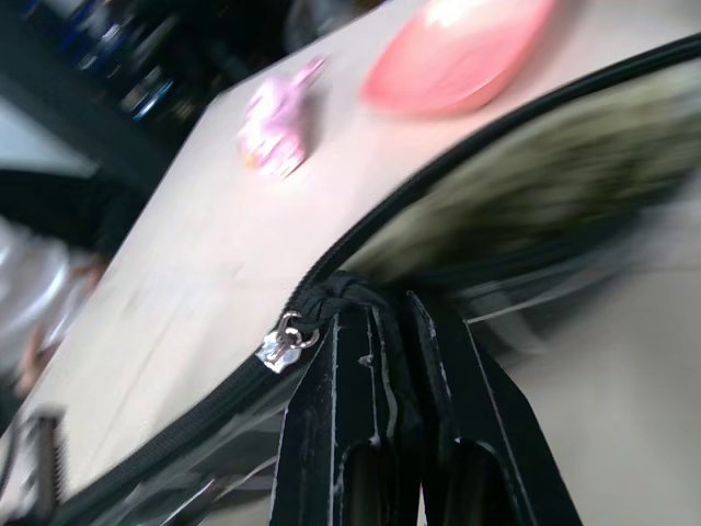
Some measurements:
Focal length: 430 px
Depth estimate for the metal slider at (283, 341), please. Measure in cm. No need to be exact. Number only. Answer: 9
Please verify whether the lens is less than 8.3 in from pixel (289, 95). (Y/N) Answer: N
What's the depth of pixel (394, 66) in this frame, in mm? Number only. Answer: 381
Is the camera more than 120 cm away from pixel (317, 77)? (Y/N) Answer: N
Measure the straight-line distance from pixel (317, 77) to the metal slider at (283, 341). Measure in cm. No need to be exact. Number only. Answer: 48
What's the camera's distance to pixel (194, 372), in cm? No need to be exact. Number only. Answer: 35
